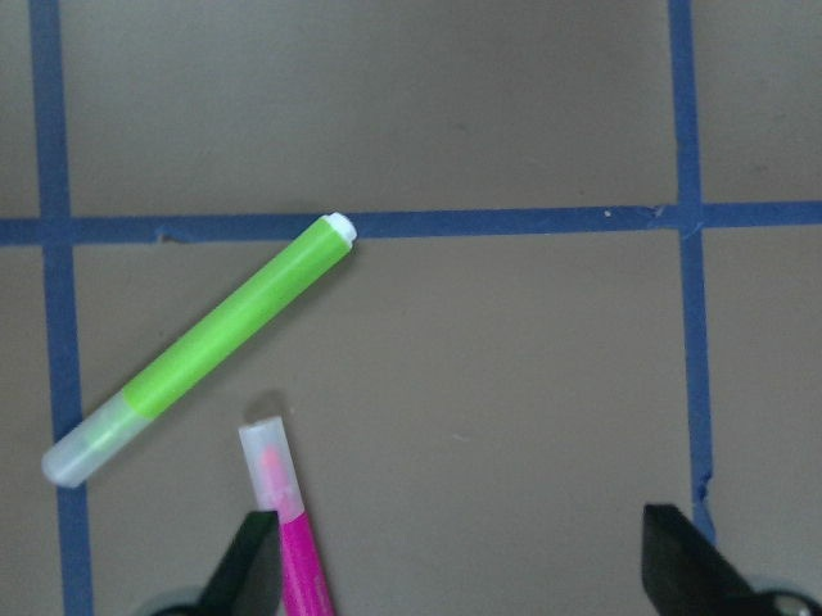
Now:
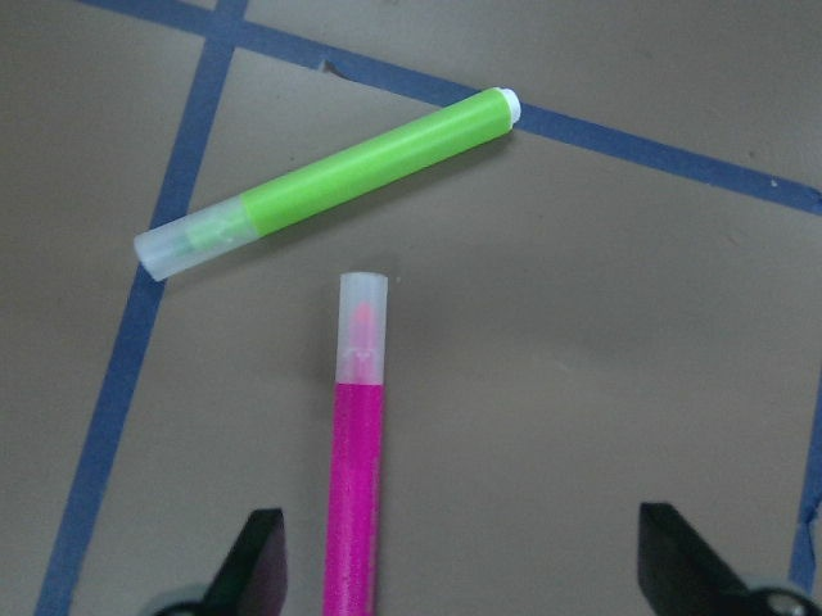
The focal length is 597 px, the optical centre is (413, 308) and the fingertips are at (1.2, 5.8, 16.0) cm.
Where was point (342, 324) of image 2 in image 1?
[252, 474]
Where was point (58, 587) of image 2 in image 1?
out of view
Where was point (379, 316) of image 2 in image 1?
[283, 456]
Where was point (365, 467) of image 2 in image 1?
[311, 588]
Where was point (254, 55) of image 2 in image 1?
[93, 248]
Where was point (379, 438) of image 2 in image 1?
[316, 556]
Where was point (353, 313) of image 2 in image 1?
[260, 462]
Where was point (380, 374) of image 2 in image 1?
[300, 503]
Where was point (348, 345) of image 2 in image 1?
[264, 491]
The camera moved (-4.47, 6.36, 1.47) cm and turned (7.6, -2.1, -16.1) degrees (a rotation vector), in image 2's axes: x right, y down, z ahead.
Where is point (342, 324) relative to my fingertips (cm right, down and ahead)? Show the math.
Match in image 1: (252, 474)
Lens distortion: small
Corrected for the turn = (252, 474) rotated by (-7.6, 2.1, 16.1) degrees = (217, 509)
Parallax in y = 509 - 324 = 185 px
Pixels from centre = 509 - 308 = 201 px
Depth = (focal length * move down - pixels from centre * move ahead) / parallax = (597 * 6.36 - 201 * 1.47) / 185 = (3796.92 - 295.47) / 185 = 3501.45 / 185 = 18.9 cm
Right of the camera = (x - centre x) * depth / focal length = (342 - 413) * 18.9 / 597 = -2.2 cm
Down from the camera = (y - centre y) * depth / focal length = (324 - 308) * 18.9 / 597 = 0.5 cm
From the fingertips = (right, down, depth) - fingertips = (-2.2, 0.5, 18.9) - (1.2, 5.8, 16.0) = (-3.4, -5.3, 2.9) cm
Is that point where the fingertips would close? no
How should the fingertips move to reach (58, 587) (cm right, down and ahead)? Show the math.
Match in image 1: out of view, so can't triangulate
Depth by eye ≈ 18.1 cm
Right of the camera = (x - centre x) * depth / focal length = (58 - 413) * 18.1 / 597 = -10.8 cm
Down from the camera = (y - centre y) * depth / focal length = (587 - 308) * 18.1 / 597 = 8.5 cm
From the fingertips = (right, down, depth) - fingertips = (-10.8, 8.5, 18.1) - (1.2, 5.8, 16.0) = (-12.0, 2.7, 2.1) cm
Is that point where the fingertips would close? no
